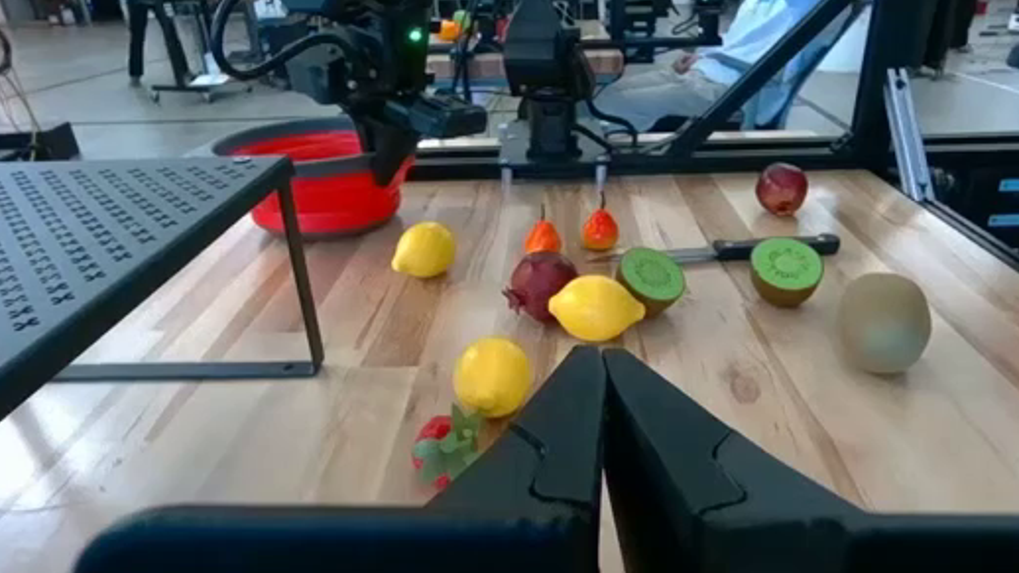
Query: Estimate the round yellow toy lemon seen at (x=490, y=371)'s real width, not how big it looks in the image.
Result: ~1.6 inches
